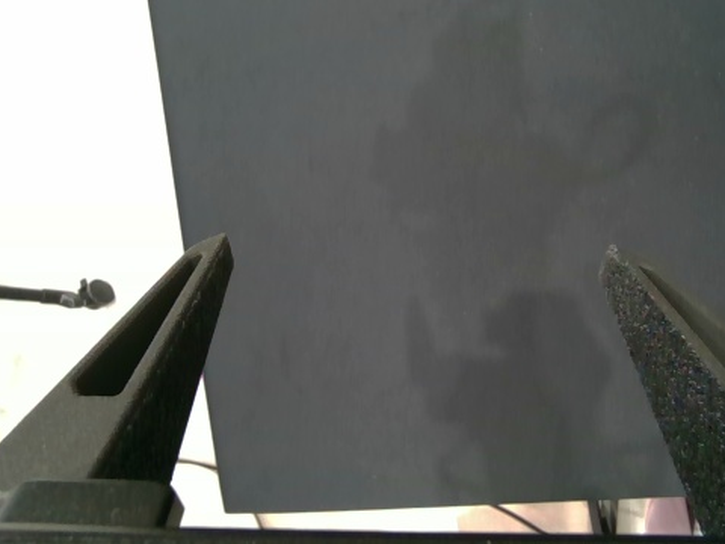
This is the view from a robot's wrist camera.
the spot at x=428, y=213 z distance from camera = 345 mm
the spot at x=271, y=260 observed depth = 384 mm
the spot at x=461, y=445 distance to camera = 339 mm
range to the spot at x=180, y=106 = 408 mm
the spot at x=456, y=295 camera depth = 340 mm
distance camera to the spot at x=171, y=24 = 410 mm
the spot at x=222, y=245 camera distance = 117 mm
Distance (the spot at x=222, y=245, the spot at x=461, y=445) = 275 mm
